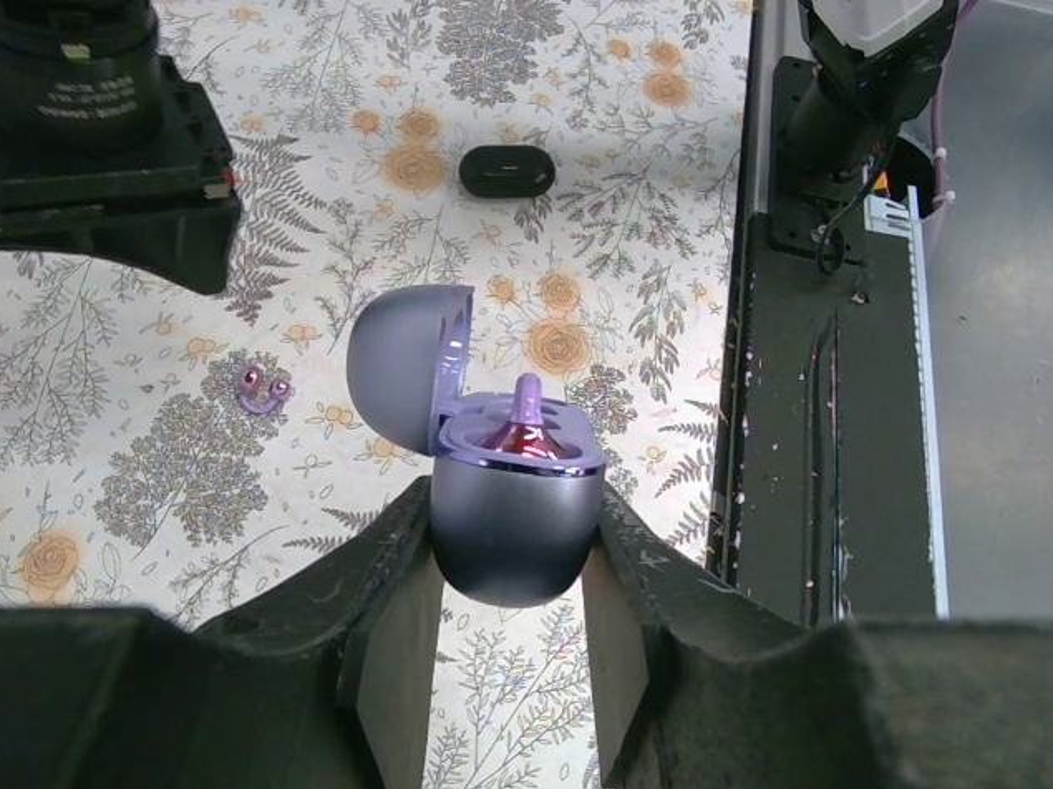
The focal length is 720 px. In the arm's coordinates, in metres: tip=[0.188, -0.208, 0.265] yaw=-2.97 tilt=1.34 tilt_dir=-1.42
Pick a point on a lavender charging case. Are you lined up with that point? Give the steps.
Lavender charging case: pixel (516, 504)
Where the gripper would land if it went straight down: (512, 494)
Error right in the picture ~ -0.002 m
Error up in the picture ~ -0.018 m
Picture right, in the arm's axes = (cos(yaw), sin(yaw)) = (cos(-2.97), sin(-2.97)) = (-0.985, -0.171)
Picture up, in the arm's axes = (-sin(yaw), cos(yaw)) = (0.171, -0.985)
Move = error right * picture right + error up * picture up = -0.002 * (-0.985, -0.171) + (-0.018) * (0.171, -0.985) = (-0.001, 0.018) m
Target = tip + move = (0.188, -0.208) + (-0.001, 0.018) = (0.187, -0.190) m
Distance to move = sqrt((-0.001)**2 + 0.018**2) = 0.018 m
Lined up (within 0.02 m)? 0.018 < 0.02, so yes
